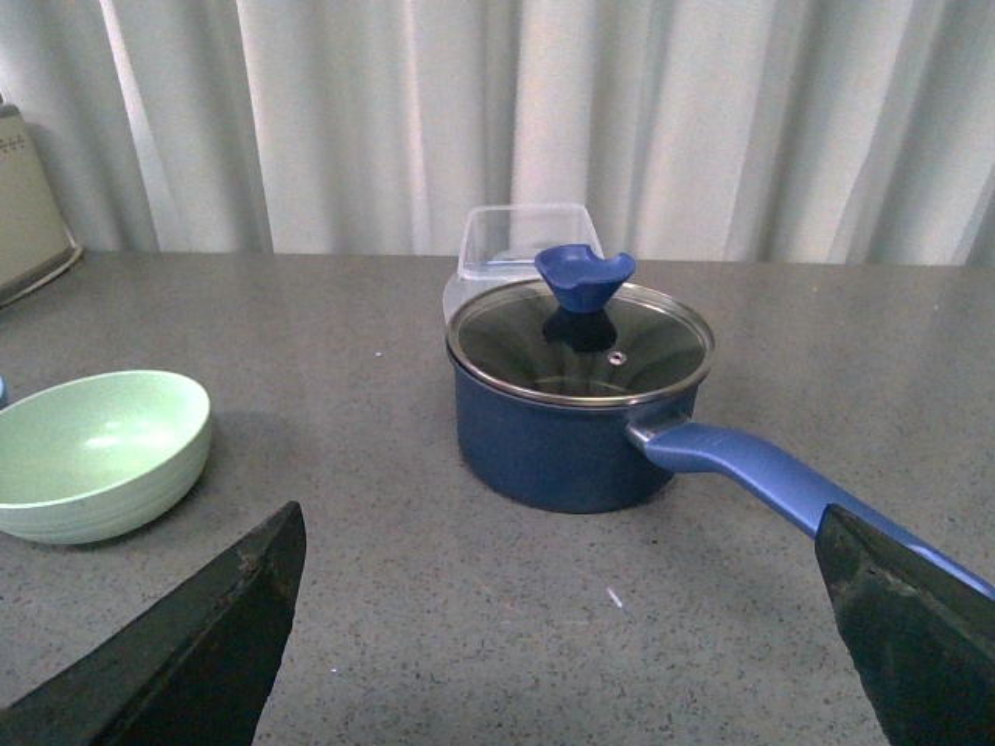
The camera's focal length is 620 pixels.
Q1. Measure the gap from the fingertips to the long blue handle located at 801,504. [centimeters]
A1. ~18 cm

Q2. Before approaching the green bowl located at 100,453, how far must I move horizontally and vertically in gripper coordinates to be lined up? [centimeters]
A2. 27 cm left, 18 cm down

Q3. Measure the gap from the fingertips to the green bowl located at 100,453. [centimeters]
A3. ~41 cm

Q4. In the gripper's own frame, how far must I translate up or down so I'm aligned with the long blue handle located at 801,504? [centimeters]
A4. 9 cm down

